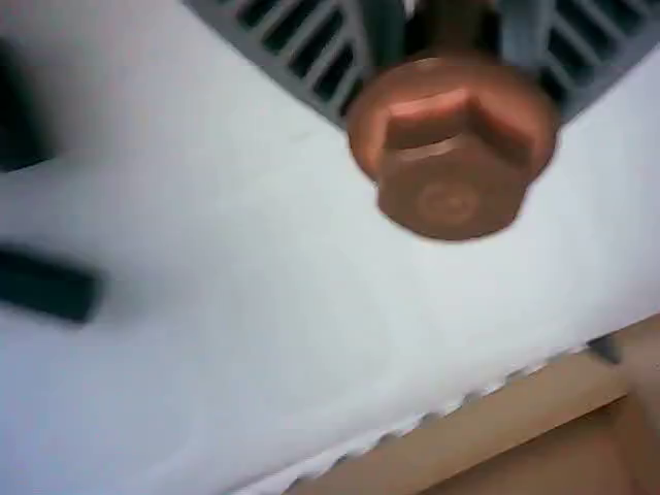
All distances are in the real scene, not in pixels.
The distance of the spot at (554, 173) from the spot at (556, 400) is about 13.9 cm.
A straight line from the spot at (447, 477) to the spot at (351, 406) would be 6.9 cm long.
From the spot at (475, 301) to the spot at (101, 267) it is 24.4 cm.
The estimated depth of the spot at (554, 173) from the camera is 29.8 cm.
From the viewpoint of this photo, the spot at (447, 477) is 28.2 cm away.
